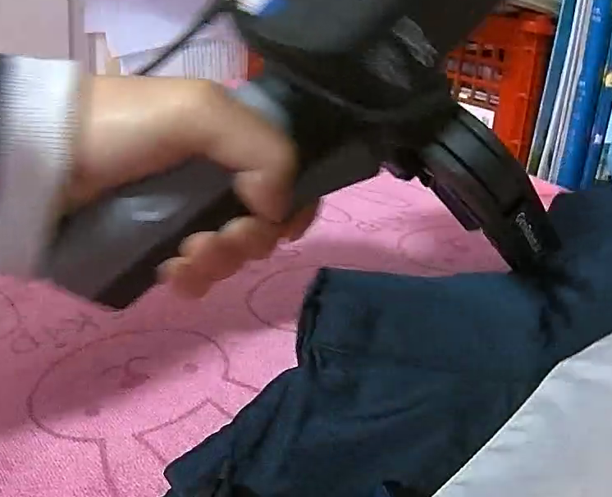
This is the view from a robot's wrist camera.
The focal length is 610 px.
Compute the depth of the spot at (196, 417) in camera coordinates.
0.186 metres
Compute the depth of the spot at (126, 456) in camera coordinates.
0.168 metres
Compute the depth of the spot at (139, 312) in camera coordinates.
0.241 metres
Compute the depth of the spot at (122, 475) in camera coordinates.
0.161 metres
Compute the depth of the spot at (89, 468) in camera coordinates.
0.163 metres
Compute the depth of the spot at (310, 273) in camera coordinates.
0.281 metres
